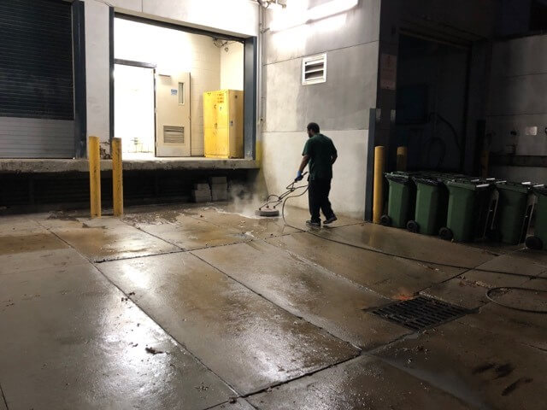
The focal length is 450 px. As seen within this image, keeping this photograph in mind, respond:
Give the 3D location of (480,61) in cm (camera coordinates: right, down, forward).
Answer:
(477, -329, 1032)

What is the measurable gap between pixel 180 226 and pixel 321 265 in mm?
2974

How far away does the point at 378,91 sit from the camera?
27.2 ft

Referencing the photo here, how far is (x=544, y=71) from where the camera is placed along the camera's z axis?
9383mm

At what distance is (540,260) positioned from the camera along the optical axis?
20.1 feet

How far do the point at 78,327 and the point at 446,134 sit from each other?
31.7 ft

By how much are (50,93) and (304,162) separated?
17.2 ft

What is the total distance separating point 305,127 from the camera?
32.0 feet

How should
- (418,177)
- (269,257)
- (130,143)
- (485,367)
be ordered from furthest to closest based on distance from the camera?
(130,143) > (418,177) > (269,257) > (485,367)

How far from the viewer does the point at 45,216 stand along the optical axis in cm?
835

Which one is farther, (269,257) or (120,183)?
(120,183)

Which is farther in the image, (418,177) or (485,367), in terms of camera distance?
(418,177)

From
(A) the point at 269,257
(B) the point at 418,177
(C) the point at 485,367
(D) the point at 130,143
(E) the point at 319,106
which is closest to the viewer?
(C) the point at 485,367

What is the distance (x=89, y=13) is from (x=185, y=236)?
5.10m

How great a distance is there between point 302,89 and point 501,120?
4635 mm

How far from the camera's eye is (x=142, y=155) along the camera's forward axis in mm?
12102

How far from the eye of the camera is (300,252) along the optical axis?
6.32 meters

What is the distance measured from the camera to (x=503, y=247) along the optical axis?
22.5ft

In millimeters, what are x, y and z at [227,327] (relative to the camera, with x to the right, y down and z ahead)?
(-391, 1049, 3838)

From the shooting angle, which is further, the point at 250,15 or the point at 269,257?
the point at 250,15

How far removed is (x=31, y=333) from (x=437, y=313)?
3.59 meters

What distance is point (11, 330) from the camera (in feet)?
11.7

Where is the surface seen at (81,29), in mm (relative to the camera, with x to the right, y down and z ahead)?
(-3734, -3418, 8734)
